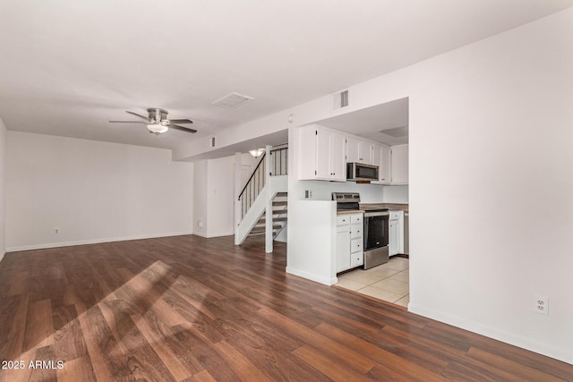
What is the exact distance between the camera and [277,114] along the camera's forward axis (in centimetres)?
463

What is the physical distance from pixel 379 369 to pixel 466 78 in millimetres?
2643

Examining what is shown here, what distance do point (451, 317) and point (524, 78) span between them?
221 centimetres

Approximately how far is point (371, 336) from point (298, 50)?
9.02ft

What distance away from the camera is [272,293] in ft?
11.3

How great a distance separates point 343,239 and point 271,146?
2725mm

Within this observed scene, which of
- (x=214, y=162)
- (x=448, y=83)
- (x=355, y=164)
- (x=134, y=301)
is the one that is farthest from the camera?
(x=214, y=162)

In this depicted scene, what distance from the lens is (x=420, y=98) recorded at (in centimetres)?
289

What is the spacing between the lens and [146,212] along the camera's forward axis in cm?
780

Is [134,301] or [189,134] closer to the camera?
[134,301]

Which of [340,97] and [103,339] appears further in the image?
[340,97]

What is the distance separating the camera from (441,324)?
2.61 metres

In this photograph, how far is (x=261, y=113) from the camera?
468cm

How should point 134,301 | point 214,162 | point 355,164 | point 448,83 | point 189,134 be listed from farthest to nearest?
1. point 214,162
2. point 189,134
3. point 355,164
4. point 134,301
5. point 448,83

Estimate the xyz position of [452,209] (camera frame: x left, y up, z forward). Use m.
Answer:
(-1.61, -0.18, 2.64)

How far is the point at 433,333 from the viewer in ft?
8.02

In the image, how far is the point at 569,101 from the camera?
208 centimetres

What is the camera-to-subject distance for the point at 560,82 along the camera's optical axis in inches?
83.4

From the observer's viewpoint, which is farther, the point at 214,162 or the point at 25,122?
the point at 214,162

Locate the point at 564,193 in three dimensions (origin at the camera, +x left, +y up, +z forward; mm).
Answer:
(-2127, -21, 2084)

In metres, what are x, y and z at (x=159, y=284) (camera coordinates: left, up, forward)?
(1.76, -1.31, 3.78)

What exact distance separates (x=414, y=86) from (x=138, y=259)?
5.43m

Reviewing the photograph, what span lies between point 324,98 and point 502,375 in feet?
11.1
